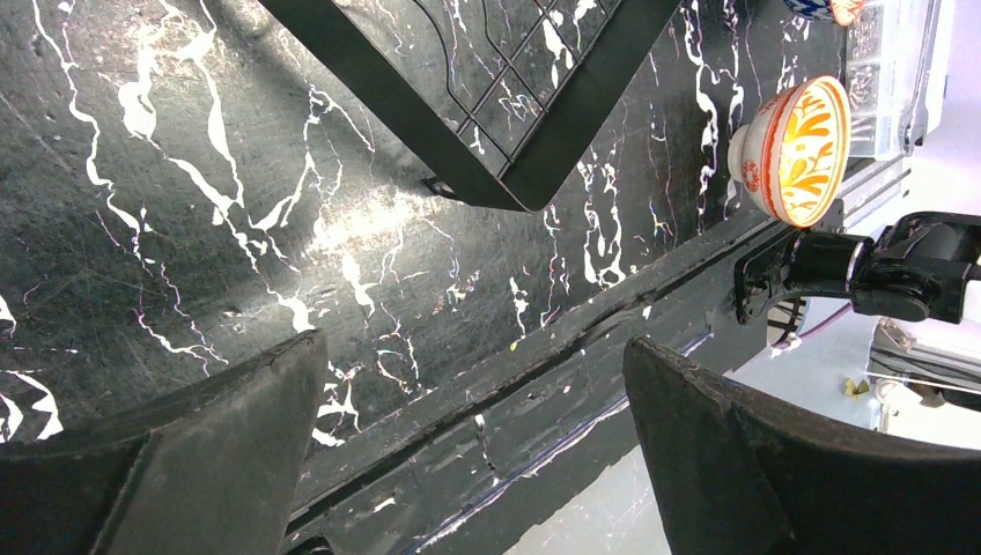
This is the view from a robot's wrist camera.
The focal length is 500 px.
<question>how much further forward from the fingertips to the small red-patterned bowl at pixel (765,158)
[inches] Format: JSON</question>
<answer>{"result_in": 8.9}</answer>
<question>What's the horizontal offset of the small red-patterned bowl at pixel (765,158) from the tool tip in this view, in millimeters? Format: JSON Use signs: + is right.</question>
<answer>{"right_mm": 213}</answer>
